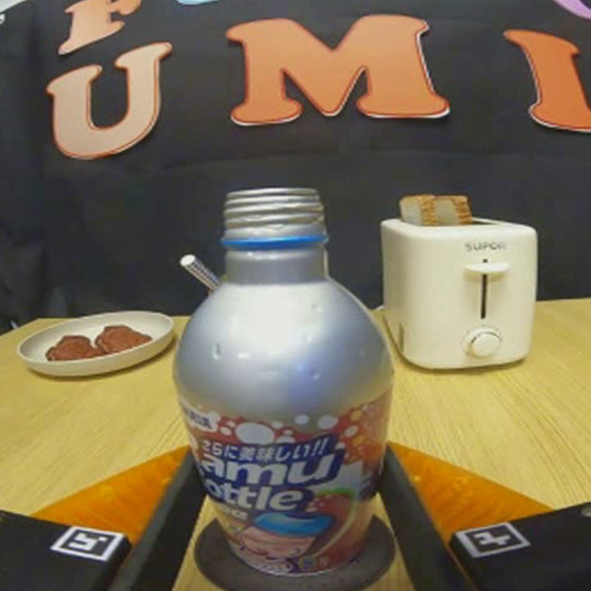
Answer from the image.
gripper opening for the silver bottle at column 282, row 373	59 mm
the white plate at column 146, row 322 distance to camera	587 mm
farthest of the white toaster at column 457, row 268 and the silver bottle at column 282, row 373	The white toaster
